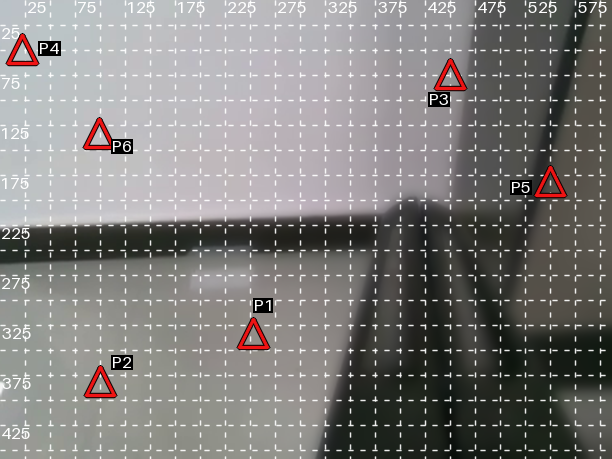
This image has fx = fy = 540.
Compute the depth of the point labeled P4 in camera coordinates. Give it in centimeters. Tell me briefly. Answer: 58.4 cm or so.
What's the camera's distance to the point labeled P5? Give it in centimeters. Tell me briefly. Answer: 35.1 cm.
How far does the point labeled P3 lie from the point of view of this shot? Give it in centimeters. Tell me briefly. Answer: Close to 58.4 cm.
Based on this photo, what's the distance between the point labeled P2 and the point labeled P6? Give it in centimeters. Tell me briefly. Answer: The distance is about 28.9 cm.
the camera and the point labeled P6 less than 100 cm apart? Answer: Yes
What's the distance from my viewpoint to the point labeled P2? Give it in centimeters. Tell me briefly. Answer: I'd estimate 66.3 cm.
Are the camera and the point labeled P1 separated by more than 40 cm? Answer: Yes
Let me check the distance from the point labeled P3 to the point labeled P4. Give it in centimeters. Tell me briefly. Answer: Looks like 44.3 cm.
